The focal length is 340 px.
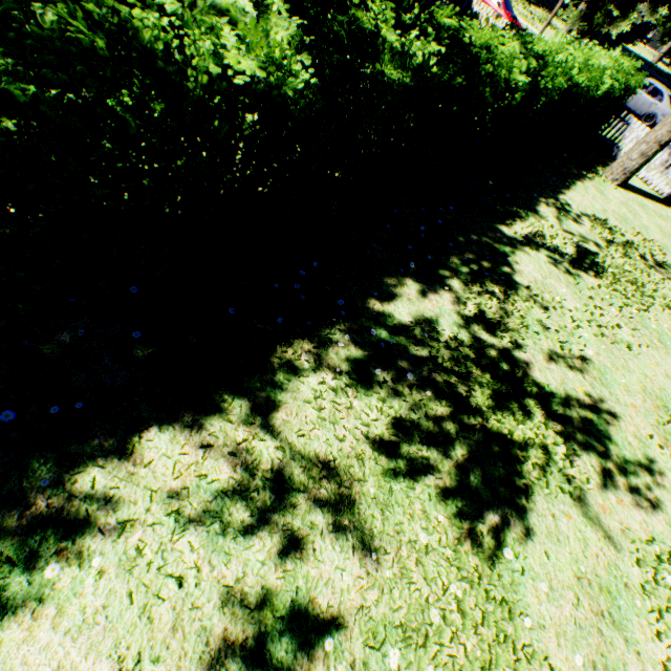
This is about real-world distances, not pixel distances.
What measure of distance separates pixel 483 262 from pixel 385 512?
193 inches

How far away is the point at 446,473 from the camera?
379cm

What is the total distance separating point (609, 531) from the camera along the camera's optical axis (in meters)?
4.17

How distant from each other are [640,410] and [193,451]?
6.93 meters

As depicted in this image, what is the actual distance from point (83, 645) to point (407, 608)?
245cm

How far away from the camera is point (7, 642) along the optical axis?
2121mm

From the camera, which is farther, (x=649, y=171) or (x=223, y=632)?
(x=649, y=171)

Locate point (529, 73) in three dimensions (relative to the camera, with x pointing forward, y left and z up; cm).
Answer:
(608, -353, 474)

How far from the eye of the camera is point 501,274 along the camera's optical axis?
249 inches

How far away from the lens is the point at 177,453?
2.98 m

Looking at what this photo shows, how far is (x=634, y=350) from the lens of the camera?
21.6 ft

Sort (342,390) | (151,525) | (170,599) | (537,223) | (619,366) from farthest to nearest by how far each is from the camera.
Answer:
(537,223) > (619,366) > (342,390) > (151,525) > (170,599)

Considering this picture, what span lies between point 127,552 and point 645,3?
42.0 m

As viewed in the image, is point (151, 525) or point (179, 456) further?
point (179, 456)

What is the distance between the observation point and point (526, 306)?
6.00 meters

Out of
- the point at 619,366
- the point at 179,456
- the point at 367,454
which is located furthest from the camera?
the point at 619,366

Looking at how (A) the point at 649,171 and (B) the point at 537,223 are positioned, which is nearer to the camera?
(B) the point at 537,223

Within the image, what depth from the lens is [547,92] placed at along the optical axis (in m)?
6.81

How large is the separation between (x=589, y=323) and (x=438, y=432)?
4654 millimetres

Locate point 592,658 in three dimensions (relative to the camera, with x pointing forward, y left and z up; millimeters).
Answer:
(3311, -2540, -3192)

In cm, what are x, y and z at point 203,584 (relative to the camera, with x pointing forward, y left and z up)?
(259, 101, -192)

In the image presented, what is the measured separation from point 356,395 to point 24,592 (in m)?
3.03

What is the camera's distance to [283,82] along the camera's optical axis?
278cm
